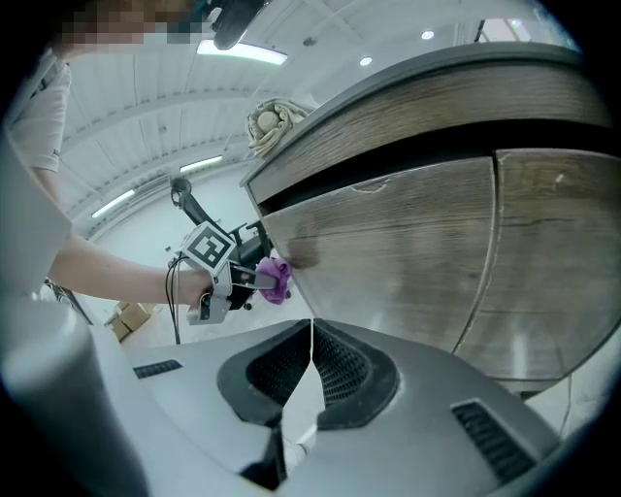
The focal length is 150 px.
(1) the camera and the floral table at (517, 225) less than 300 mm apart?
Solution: not in this picture
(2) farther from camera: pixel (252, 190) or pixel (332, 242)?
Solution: pixel (252, 190)
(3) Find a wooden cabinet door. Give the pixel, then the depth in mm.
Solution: (388, 251), 181 mm
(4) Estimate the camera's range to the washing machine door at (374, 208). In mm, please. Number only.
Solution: not found
